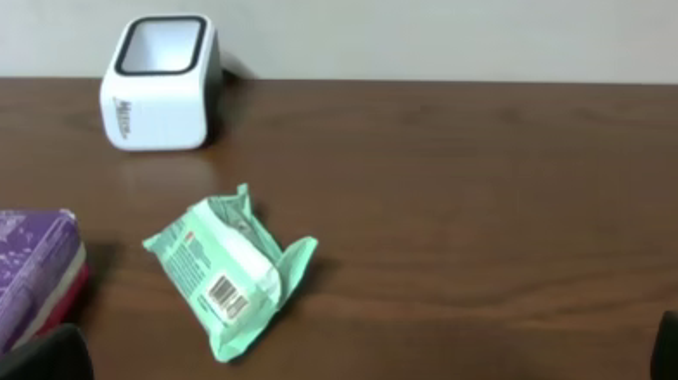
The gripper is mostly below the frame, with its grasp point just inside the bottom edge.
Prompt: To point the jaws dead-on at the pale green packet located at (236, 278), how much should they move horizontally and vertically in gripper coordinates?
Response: Left by 6.8cm, then down by 11.1cm.

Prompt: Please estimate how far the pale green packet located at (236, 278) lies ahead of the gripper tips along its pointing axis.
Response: Around 18.0cm.

